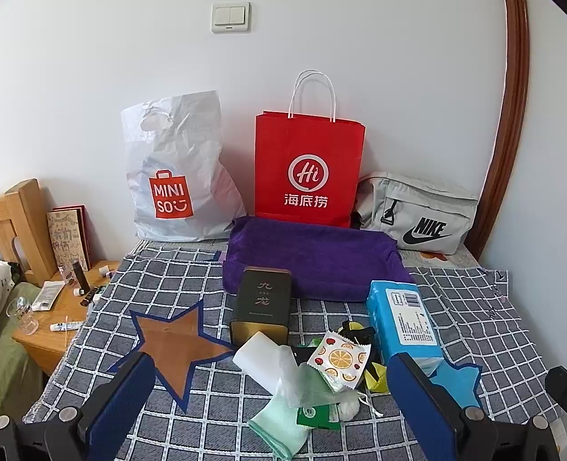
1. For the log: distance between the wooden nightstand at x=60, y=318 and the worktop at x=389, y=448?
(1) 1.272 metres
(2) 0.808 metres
(2) 0.808 metres
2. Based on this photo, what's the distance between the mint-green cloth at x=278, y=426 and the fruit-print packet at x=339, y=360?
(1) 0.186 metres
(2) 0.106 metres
(2) 0.106 metres
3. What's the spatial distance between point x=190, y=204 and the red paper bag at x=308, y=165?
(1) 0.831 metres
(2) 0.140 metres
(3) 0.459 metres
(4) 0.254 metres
(4) 0.254 metres
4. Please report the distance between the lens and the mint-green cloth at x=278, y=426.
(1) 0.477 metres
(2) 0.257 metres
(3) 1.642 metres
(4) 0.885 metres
(2) 0.257 metres
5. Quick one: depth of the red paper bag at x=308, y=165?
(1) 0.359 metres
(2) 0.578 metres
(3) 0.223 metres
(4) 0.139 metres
(2) 0.578 metres
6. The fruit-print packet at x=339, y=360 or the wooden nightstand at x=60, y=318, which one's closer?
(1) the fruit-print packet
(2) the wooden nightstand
(1) the fruit-print packet
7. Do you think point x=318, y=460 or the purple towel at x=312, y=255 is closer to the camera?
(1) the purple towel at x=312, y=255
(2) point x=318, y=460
(2) point x=318, y=460
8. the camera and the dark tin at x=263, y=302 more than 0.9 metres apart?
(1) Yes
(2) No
(2) No
